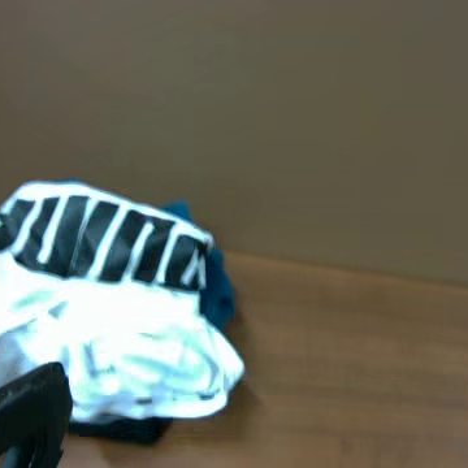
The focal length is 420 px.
> What's the camera's distance to the white garment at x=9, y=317? Use inches. Roughly is fine. Tell me briefly.
Roughly 12 inches from the viewpoint.
> Does the end effector need a leftward or rightward shift to align with the white garment? Tell me briefly.
Left for the white garment.
